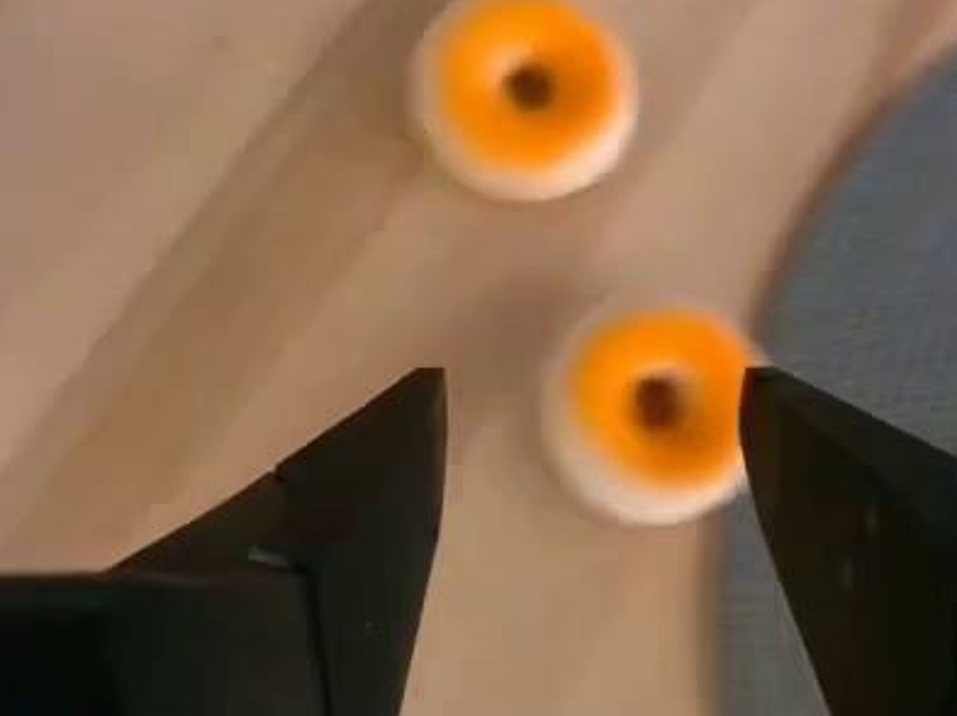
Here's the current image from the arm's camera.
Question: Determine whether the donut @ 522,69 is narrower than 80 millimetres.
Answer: yes

